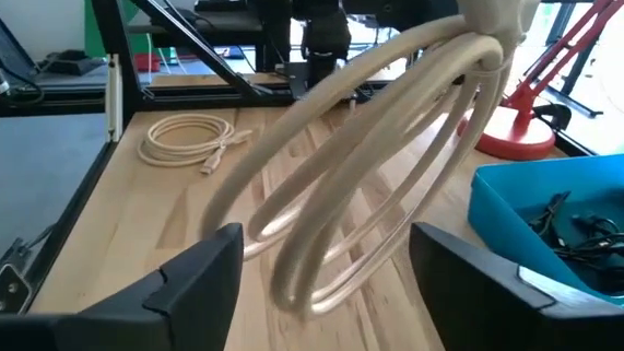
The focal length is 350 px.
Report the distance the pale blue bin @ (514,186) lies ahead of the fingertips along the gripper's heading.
Approx. 31.0 cm.
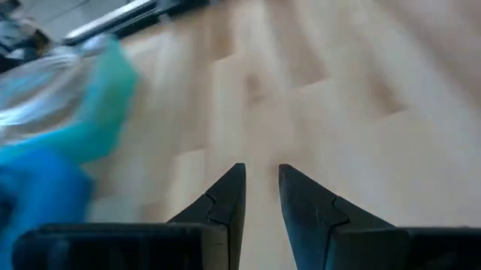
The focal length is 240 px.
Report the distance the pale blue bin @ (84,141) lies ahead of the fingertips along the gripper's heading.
Approx. 18.8 cm.
